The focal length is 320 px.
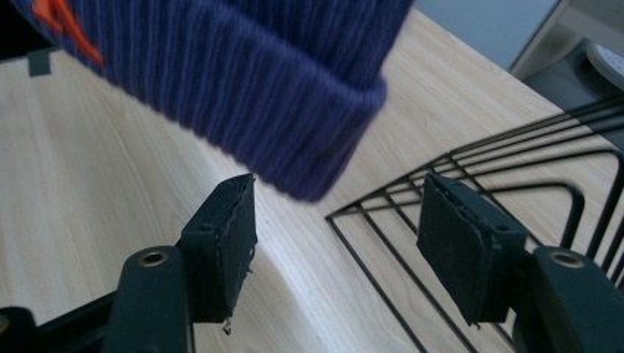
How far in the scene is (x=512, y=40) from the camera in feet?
4.000

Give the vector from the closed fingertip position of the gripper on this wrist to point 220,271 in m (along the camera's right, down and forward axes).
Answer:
(-0.029, 0.015, -0.042)

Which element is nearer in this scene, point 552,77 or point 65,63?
point 65,63

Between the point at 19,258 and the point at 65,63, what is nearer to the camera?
the point at 19,258

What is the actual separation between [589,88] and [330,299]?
1.828 meters

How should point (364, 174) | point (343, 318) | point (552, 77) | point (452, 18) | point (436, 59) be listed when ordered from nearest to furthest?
point (343, 318)
point (364, 174)
point (436, 59)
point (452, 18)
point (552, 77)

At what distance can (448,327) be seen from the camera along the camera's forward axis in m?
0.243

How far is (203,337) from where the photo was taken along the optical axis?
0.735 feet

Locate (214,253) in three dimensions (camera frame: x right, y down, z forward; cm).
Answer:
(-2.1, 1.7, 6.9)

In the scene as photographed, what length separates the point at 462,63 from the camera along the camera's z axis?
0.442m

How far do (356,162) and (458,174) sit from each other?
0.110 meters

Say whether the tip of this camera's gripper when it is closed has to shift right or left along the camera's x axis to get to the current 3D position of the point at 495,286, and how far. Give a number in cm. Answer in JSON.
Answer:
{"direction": "right", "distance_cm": 3.2}

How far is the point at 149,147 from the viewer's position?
0.314 meters

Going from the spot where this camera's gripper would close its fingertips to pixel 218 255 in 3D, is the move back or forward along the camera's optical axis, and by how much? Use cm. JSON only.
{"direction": "back", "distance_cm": 4.3}

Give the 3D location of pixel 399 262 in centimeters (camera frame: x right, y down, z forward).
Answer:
(7.4, 7.3, 26.9)

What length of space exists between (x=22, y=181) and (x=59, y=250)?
8.5 cm

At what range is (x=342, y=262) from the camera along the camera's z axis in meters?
0.265

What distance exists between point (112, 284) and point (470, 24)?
143.2cm

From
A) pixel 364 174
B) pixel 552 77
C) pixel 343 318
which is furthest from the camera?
pixel 552 77

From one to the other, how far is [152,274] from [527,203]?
0.368 m

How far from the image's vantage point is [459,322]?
245 millimetres

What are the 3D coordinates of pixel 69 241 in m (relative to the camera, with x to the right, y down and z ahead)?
(-0.193, 0.053, 0.254)

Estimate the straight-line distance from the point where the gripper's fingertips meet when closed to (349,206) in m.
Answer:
0.186

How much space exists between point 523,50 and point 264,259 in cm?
140.9

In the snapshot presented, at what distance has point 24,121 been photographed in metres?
0.318

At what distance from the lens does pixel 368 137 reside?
1.153ft

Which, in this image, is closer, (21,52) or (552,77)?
(21,52)
